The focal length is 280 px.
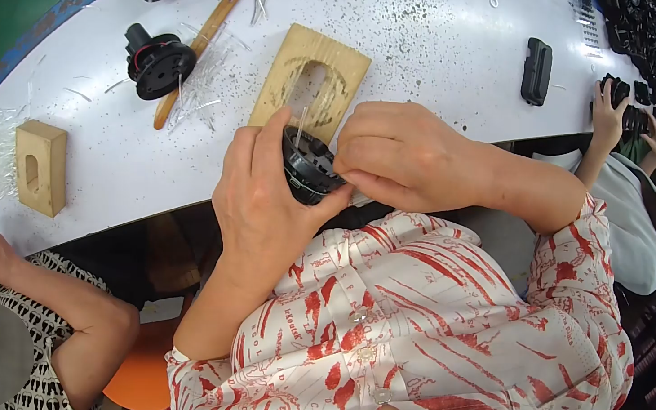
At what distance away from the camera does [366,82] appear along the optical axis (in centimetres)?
29.1

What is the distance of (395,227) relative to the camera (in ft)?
0.875

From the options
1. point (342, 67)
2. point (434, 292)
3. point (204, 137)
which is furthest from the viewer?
point (204, 137)

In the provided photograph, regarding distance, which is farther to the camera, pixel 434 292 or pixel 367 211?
pixel 367 211

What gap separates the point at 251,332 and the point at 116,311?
0.792 feet

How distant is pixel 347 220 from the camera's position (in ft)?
0.948

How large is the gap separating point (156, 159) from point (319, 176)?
8.62 inches

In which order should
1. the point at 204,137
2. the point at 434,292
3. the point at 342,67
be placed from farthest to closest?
1. the point at 204,137
2. the point at 342,67
3. the point at 434,292

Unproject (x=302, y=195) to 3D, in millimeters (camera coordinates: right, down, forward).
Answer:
(-19, -7, 216)

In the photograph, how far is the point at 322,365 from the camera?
16.8cm

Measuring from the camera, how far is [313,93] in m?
0.287

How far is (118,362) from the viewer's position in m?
0.259

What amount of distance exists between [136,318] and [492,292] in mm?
443

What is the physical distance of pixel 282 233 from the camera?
8.00 inches

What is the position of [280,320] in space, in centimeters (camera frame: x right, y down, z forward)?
(-3.6, 8.9, 19.8)

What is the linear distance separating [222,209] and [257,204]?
40 mm

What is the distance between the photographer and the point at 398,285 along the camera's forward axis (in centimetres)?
19.1

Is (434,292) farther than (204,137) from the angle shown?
No

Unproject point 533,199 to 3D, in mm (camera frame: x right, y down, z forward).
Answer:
(197, -9, 211)

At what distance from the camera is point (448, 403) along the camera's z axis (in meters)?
0.121

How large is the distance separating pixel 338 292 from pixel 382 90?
22.8 centimetres

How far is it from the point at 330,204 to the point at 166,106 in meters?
0.212
